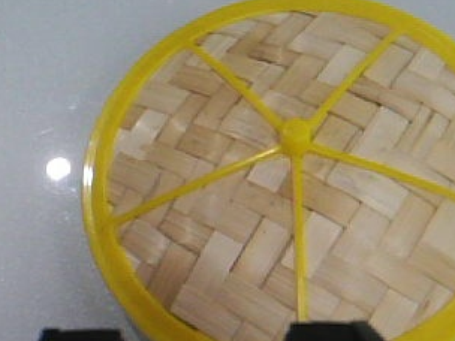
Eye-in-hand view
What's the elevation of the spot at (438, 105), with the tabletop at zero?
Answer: around 28 mm
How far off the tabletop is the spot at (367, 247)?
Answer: around 31 mm
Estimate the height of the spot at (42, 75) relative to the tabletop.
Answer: around 0 mm
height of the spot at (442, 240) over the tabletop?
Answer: around 25 mm
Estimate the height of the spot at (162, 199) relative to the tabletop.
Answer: around 29 mm
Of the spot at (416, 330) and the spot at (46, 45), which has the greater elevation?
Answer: the spot at (416, 330)
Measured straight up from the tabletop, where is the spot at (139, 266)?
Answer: around 23 mm
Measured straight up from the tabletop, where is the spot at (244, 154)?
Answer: around 38 mm
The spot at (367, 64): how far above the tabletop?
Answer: around 31 mm
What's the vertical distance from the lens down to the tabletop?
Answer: around 348 mm
